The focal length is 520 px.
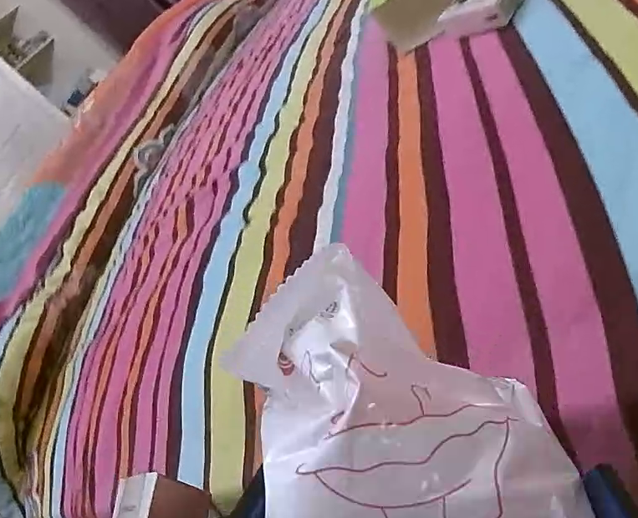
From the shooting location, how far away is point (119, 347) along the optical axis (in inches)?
17.88

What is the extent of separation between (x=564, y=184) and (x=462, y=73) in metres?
0.147

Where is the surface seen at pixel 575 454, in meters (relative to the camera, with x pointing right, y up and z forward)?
(0.084, -0.064, 0.146)

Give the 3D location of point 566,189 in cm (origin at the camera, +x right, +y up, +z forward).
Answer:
(9.8, 3.1, 19.0)

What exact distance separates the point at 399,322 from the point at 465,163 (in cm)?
15.9

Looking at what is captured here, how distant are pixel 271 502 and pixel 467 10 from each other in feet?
1.110

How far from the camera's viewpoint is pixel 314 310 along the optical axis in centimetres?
11.0

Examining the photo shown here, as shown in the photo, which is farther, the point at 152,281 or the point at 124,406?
the point at 152,281

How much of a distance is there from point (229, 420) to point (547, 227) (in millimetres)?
191

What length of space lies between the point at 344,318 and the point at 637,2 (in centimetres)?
28.1

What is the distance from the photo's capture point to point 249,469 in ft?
0.791

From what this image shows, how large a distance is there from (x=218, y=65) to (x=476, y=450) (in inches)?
40.84

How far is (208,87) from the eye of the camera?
3.103 ft

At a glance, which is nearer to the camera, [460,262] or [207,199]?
[460,262]

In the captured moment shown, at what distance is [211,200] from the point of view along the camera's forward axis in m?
0.485

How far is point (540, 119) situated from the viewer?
22.9cm

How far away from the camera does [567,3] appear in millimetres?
285

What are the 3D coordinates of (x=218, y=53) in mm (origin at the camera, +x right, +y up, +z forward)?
(-226, 431, 1011)

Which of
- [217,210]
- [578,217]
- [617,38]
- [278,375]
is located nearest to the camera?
[278,375]

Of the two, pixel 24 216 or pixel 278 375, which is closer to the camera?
pixel 278 375

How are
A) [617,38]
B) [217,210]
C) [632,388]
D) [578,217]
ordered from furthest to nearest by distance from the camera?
[217,210] → [617,38] → [578,217] → [632,388]

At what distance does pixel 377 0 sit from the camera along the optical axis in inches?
15.24

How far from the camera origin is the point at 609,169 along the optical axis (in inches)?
7.07
